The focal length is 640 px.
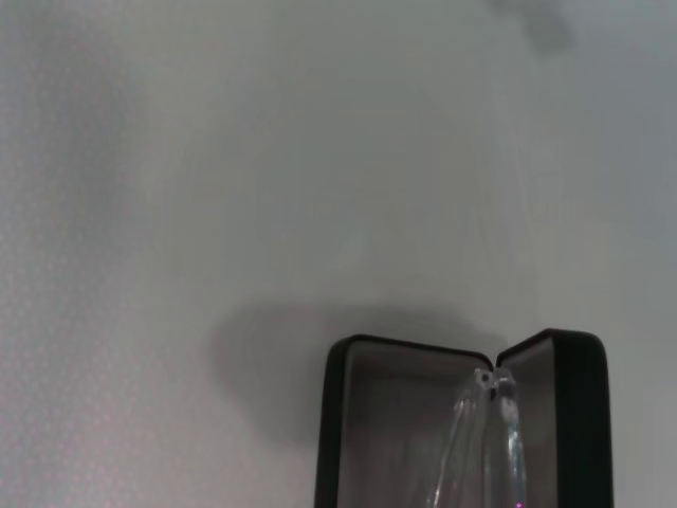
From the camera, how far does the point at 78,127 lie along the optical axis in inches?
8.77

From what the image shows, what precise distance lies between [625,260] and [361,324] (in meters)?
0.14

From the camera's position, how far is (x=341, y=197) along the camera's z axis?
0.26 meters

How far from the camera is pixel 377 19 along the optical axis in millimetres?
284

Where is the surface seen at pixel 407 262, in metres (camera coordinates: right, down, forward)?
(0.026, 0.003, 0.267)

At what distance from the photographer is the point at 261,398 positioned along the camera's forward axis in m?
0.23

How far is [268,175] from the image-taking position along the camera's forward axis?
0.25 metres

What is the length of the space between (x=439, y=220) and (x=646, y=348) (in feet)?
0.39

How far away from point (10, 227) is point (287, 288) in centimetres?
9.6

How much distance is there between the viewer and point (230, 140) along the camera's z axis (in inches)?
9.65

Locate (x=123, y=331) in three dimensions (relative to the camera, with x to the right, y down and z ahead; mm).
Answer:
(-75, 26, 216)

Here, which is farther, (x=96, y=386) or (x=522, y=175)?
(x=522, y=175)

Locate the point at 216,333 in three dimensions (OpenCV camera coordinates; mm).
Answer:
(-47, 28, 232)

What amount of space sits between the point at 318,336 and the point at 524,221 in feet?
0.37

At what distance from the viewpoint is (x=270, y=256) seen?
0.24 metres

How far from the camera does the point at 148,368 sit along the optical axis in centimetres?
21.8

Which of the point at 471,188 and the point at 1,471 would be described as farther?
the point at 471,188

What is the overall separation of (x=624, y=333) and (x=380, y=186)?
13.6 cm

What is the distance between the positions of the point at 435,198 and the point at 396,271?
0.127 feet

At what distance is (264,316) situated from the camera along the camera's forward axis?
0.24m
